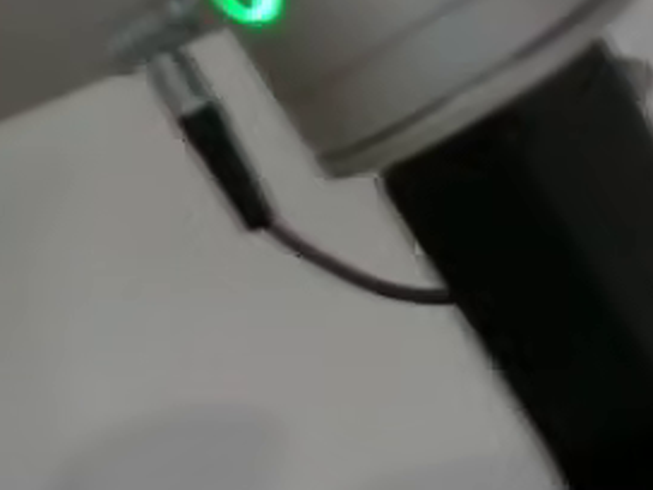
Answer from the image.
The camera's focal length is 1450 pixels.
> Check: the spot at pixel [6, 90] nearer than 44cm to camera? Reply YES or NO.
NO
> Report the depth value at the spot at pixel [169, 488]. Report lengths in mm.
487mm
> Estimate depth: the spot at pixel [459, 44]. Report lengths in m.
0.243m
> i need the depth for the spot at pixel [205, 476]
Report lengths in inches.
19.2in
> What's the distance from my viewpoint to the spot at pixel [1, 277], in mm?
605mm
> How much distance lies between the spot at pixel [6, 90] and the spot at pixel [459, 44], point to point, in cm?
73.4cm
